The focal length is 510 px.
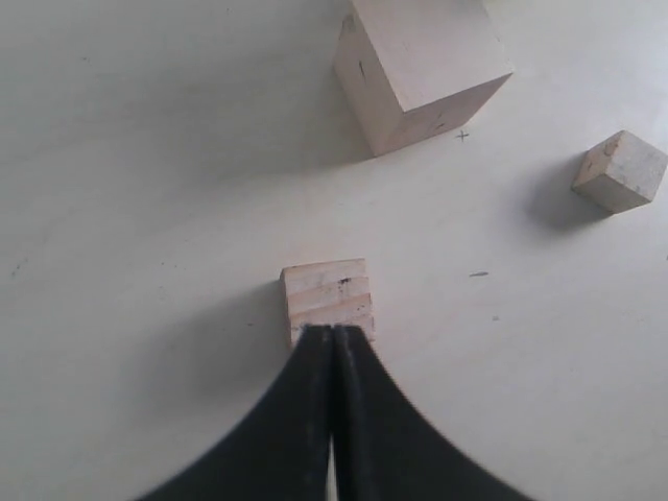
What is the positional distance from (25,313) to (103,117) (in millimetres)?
137

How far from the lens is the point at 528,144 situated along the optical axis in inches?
15.55

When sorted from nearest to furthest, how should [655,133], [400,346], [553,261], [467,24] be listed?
1. [467,24]
2. [400,346]
3. [553,261]
4. [655,133]

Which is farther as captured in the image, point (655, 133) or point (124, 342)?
point (655, 133)

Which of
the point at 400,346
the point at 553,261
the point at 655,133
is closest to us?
the point at 400,346

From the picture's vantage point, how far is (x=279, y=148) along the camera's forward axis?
0.367m

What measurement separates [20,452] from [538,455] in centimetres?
32.1

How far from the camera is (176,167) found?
0.353 m

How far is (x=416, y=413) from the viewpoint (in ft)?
0.267

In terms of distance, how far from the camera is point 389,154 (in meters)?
0.377

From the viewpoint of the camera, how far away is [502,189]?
0.383 metres

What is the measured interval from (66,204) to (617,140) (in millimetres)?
376

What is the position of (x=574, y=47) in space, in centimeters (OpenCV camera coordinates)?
(19.7, -14.6, 42.1)

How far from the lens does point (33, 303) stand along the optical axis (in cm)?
32.2

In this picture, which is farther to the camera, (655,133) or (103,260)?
(655,133)

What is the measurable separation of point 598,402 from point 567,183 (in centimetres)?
15.8

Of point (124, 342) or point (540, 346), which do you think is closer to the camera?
point (124, 342)

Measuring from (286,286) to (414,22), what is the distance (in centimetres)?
17.7

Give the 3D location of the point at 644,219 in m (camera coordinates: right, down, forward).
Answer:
(0.237, -0.006, 0.394)

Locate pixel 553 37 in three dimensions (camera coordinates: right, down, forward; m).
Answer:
(0.180, -0.154, 0.421)

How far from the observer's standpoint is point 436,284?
0.360 m

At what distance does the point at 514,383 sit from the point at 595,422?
0.202ft

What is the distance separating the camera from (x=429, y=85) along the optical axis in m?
0.306
